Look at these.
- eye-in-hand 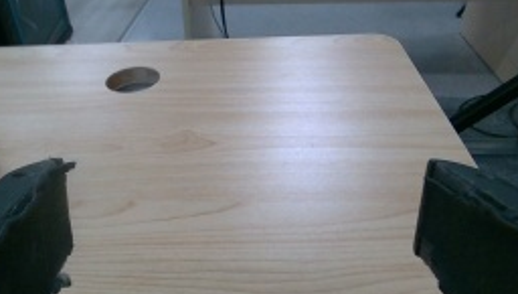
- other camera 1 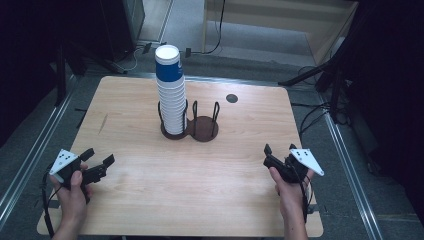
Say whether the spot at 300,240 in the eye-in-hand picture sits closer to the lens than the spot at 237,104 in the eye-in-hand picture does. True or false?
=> True
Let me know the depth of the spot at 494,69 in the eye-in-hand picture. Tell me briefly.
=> About 180.7 cm from the camera.
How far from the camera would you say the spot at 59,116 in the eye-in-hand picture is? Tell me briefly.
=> Estimated at 34.3 cm.
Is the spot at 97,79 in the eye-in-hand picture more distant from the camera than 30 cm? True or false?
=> True
